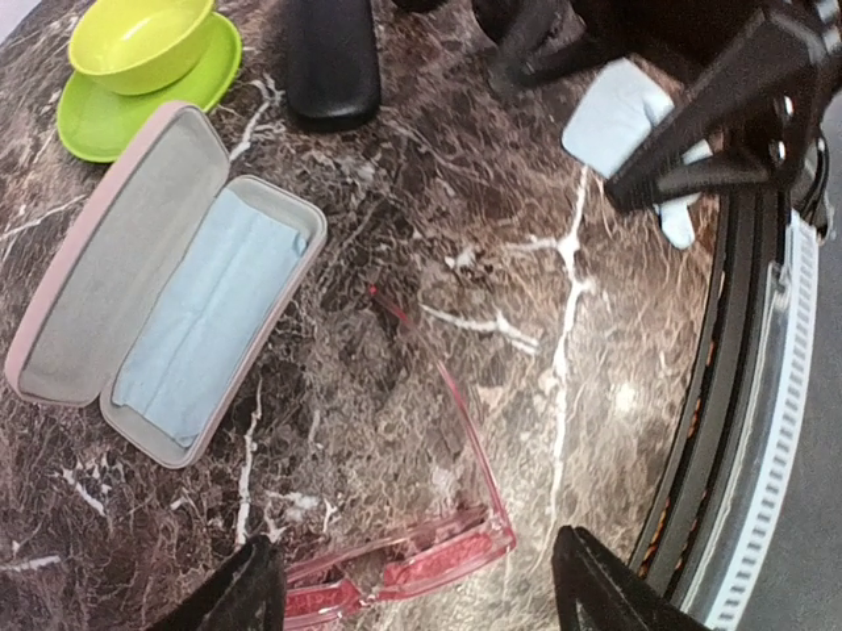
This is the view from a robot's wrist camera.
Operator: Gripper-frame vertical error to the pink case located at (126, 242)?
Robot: up by 4.1 centimeters
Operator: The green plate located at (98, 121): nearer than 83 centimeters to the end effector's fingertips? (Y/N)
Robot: Y
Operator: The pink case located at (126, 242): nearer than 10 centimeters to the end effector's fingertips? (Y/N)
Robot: N
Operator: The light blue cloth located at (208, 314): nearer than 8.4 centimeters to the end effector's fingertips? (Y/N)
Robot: N
